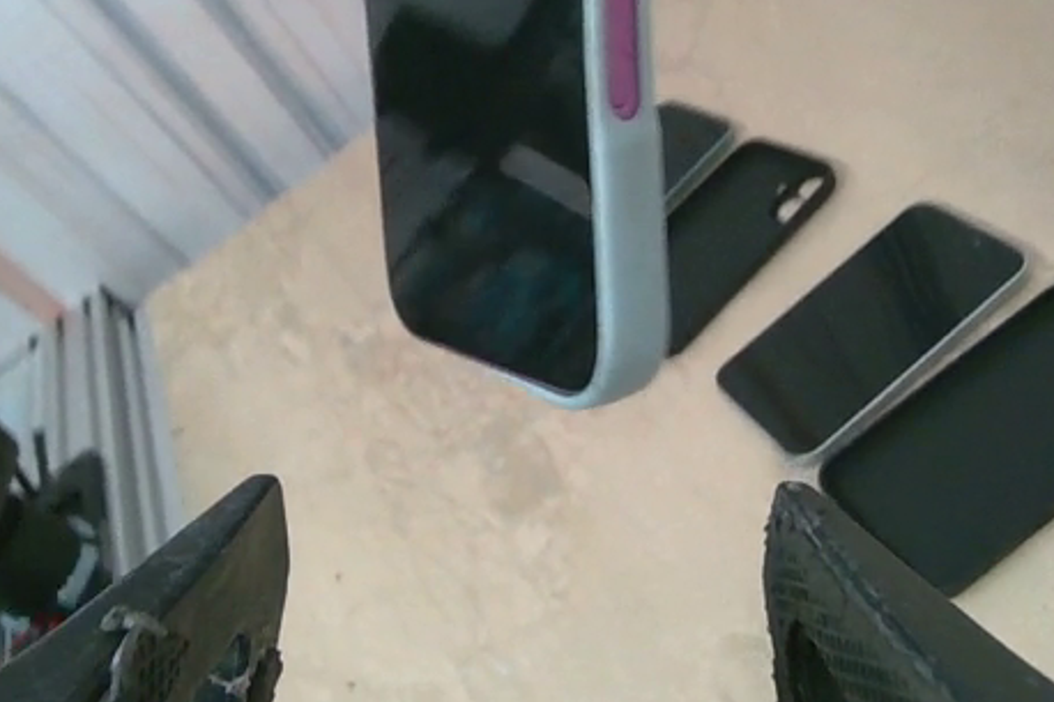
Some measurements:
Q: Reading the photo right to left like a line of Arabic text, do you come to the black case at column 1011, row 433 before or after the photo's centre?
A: before
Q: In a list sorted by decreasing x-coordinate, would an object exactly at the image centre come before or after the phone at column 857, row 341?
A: after
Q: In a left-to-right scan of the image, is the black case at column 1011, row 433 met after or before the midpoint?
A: after
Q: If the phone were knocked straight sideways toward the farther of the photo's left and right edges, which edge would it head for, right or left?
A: left
